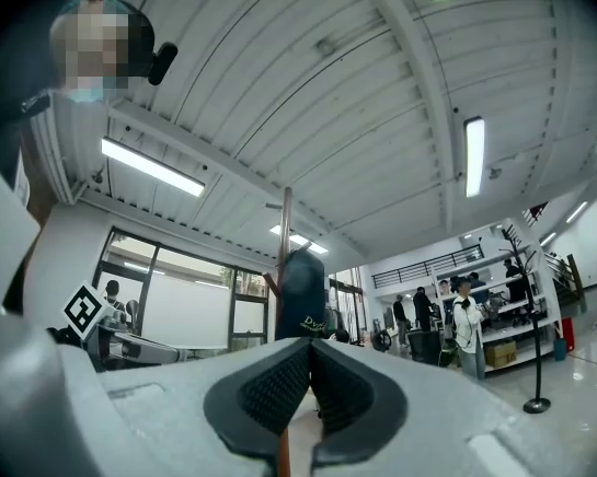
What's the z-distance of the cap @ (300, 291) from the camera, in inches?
About 14.9in.

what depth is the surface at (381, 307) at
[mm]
About 6100mm.

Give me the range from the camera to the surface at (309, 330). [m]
About 0.352m.

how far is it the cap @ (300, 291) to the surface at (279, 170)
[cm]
About 176.8cm.

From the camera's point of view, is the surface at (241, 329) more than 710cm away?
No.

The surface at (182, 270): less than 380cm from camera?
Yes.

